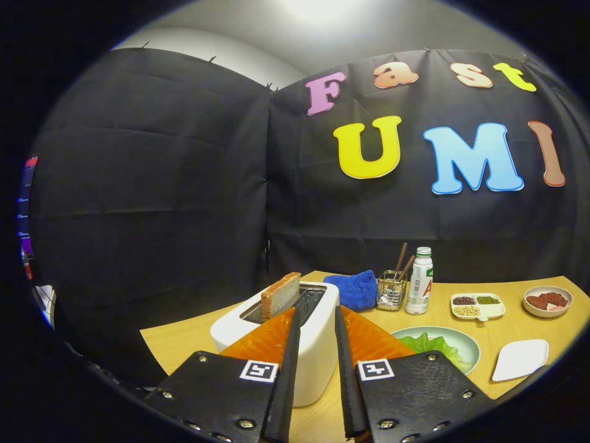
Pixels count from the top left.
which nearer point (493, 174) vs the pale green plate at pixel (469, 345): The pale green plate at pixel (469, 345).
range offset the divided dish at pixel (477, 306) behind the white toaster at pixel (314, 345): 17 centimetres.
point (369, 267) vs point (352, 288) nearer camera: Point (352, 288).
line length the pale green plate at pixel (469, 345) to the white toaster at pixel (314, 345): 32 centimetres.
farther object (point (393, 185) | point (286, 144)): Point (286, 144).
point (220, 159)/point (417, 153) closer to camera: Point (417, 153).
